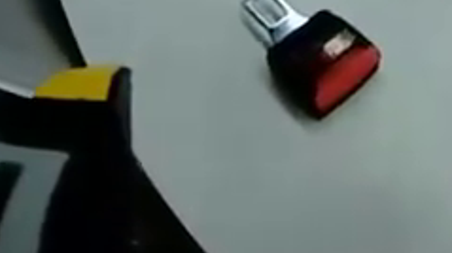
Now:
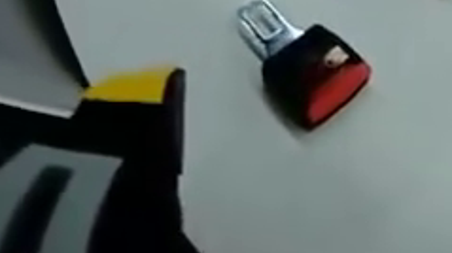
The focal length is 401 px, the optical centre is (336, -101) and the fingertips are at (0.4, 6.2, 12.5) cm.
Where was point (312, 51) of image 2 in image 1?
[319, 38]
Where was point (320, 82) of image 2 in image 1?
[328, 68]
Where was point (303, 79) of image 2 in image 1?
[310, 66]
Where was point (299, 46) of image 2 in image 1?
[305, 32]
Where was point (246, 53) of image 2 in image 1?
[251, 42]
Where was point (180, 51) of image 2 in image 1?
[183, 41]
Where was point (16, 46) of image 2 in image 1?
[21, 35]
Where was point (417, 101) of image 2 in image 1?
[430, 86]
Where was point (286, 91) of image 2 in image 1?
[292, 79]
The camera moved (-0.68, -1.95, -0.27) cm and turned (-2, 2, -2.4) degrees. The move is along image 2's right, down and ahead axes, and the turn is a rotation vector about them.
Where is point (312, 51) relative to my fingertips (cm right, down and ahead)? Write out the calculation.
Match in image 1: (319, 38)
Lens distortion: too large to triangulate
Estimated depth ≈ 21.3 cm
Right of the camera ≈ -1.3 cm
Down from the camera ≈ 8.5 cm
From the fingertips = (right, down, depth) − fingertips = (-1.3, 8.5, 21.3) − (0.4, 6.2, 12.5) = (-1.7, 2.3, 8.8) cm
Between the fingers? no
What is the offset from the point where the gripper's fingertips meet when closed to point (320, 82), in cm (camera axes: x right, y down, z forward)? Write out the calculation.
Match in image 1: (328, 68)
Lens distortion: too large to triangulate
Estimated depth ≈ 20.0 cm
Right of the camera ≈ -0.9 cm
Down from the camera ≈ 9.8 cm
From the fingertips = (right, down, depth) − fingertips = (-0.9, 9.8, 20.0) − (0.4, 6.2, 12.5) = (-1.3, 3.6, 7.5) cm
Between the fingers? no
